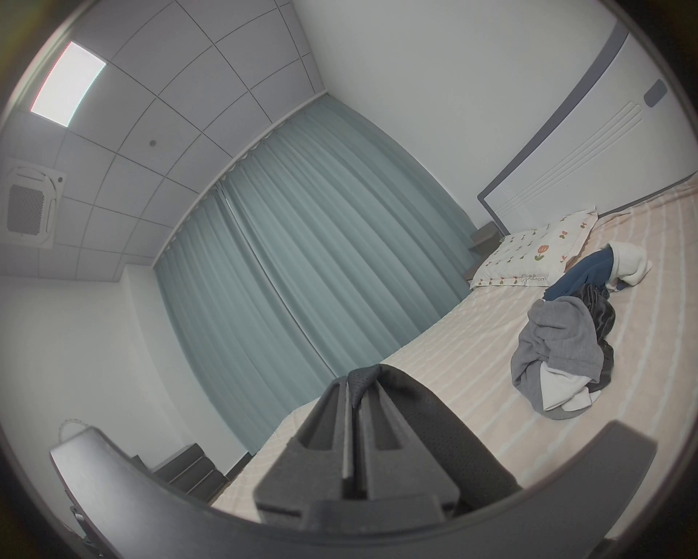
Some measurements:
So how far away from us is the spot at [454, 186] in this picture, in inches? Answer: The spot at [454, 186] sits about 50.0 inches away.
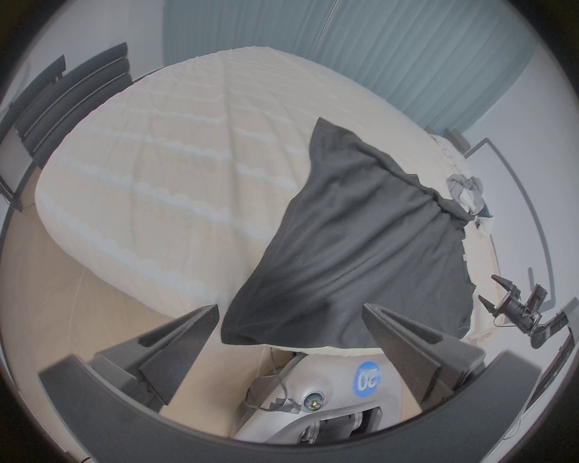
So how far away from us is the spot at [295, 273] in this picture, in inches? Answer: The spot at [295, 273] sits about 5.9 inches away.
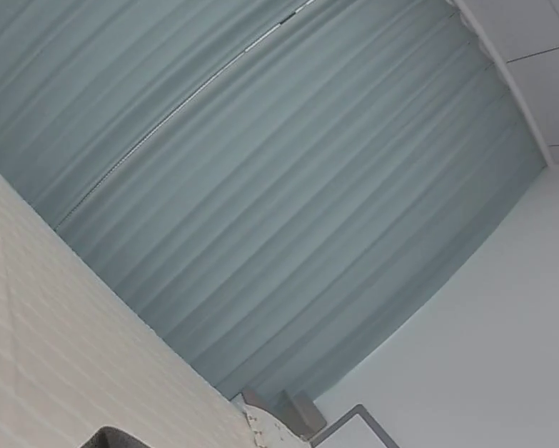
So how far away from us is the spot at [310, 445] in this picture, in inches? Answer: The spot at [310, 445] sits about 67.2 inches away.
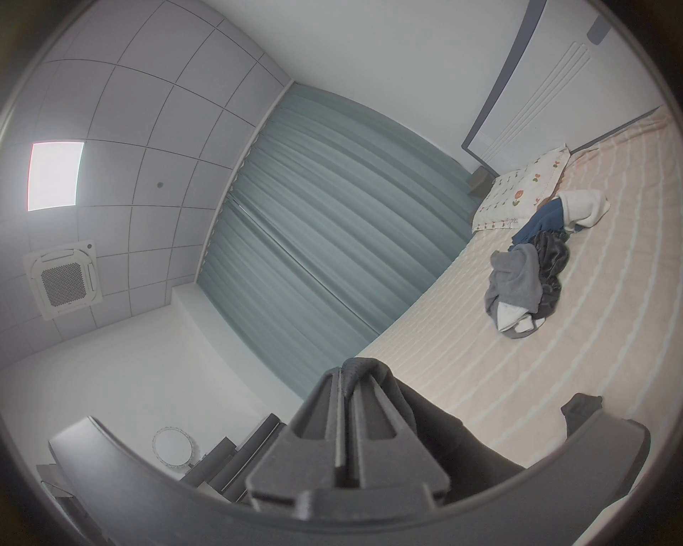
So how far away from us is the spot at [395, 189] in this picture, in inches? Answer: The spot at [395, 189] sits about 59.5 inches away.
